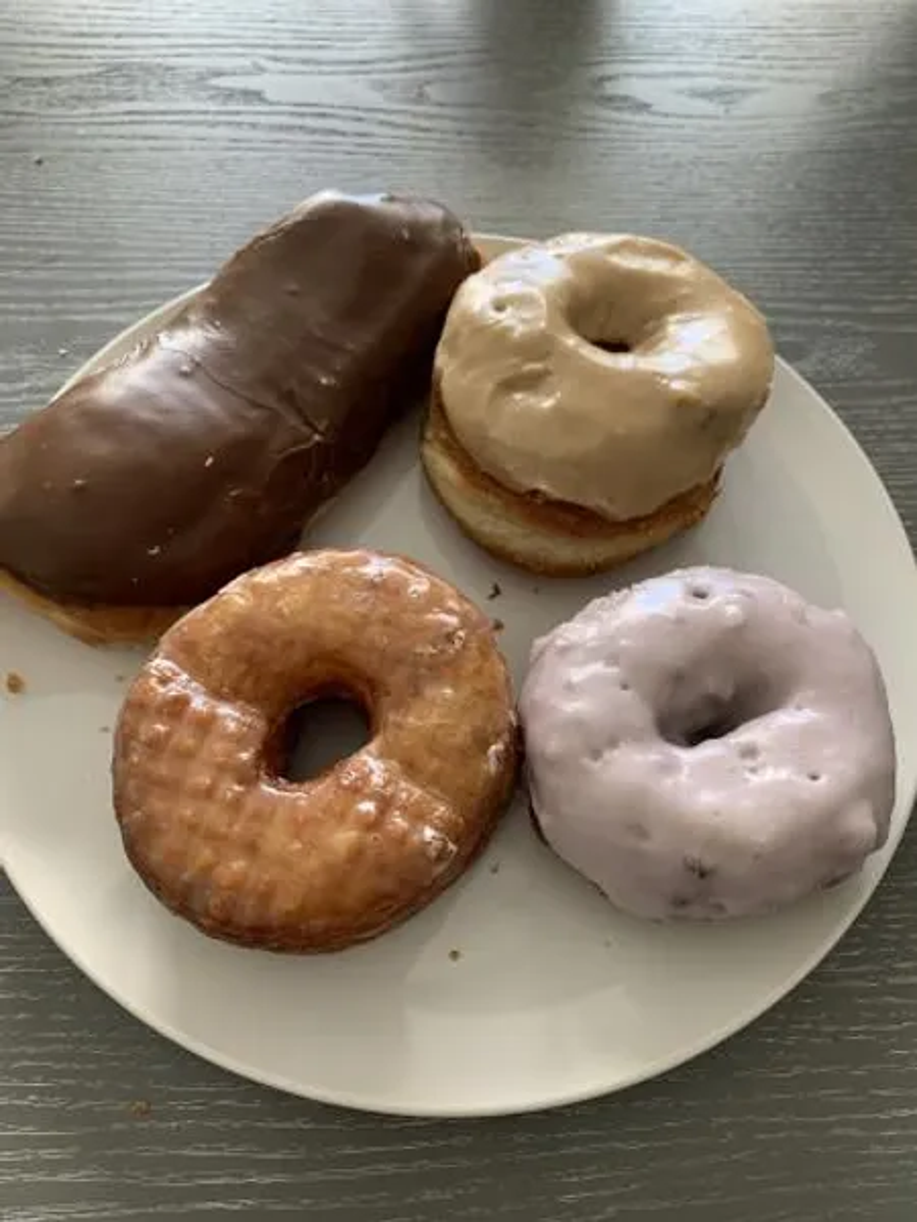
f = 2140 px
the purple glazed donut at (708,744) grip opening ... 8.5 cm
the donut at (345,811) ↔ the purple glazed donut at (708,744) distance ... 8.3 cm
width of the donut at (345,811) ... 9.7 cm
